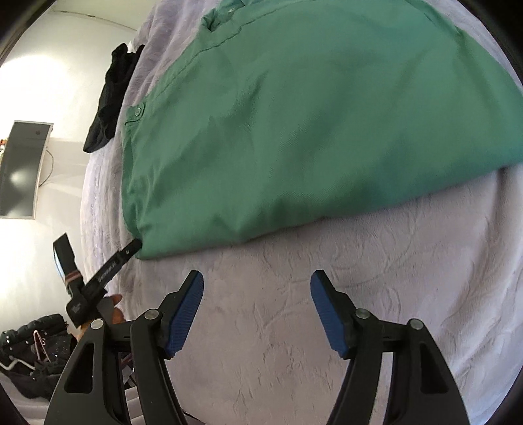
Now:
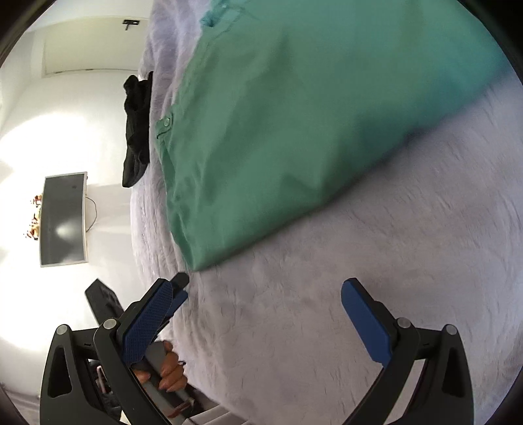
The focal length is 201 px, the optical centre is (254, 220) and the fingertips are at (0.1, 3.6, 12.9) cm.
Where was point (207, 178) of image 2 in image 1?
[158, 187]
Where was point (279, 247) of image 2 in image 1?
[205, 262]
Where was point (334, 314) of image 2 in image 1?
[237, 326]
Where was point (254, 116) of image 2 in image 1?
[207, 150]
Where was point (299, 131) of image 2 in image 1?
[236, 184]
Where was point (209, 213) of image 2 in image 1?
[155, 216]
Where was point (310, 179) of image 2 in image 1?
[233, 224]
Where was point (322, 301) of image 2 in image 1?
[230, 313]
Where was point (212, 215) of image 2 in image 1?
[158, 219]
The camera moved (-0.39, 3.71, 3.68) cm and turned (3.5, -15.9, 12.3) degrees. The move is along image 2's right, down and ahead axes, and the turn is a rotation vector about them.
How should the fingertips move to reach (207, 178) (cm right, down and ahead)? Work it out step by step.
Match in image 1: (158, 187)
Lens distortion: small
Without the rotation = (158, 187) rotated by (-3.5, 15.9, -12.3) degrees = (217, 215)
Shift in y = 215 - 178 = 37 px
Pixels from centre = 215 - 220 = -5 px
Depth = (focal length * move down - pixels from centre * move ahead) / shift = (201 * 3.71 - (-5) * 3.68) / 37 = (745.71 - (-18.4)) / 37 = 764.11 / 37 = 20.7 cm
Right of the camera ~ -5.0 cm
Down from the camera ~ -4.4 cm
Offset = (right, down, depth) - fingertips = (-5.0, -4.4, 20.7) - (0.1, 3.6, 12.9) = (-5.1, -8.0, 7.8) cm
Is that point where the fingertips would close? no
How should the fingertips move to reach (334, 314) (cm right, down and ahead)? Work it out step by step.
Match in image 1: (237, 326)
Lens distortion: significant, but it mostly cancels in the depth
Without the rotation = (237, 326) rotated by (-3.5, 15.9, -12.3) degrees = (320, 341)
Shift in y = 341 - 314 = 27 px
Pixels from centre = 341 - 220 = 121 px
Depth = (focal length * move down - pixels from centre * move ahead) / shift = (201 * 3.71 - 121 * 3.68) / 27 = (745.71 - 445.28) / 27 = 300.43 / 27 = 11.1 cm
Right of the camera ~ 5.1 cm
Down from the camera ~ 6.0 cm
Offset = (right, down, depth) - fingertips = (5.1, 6.0, 11.1) - (0.1, 3.6, 12.9) = (5.0, 2.4, -1.8) cm
Is that point where the fingertips would close? no
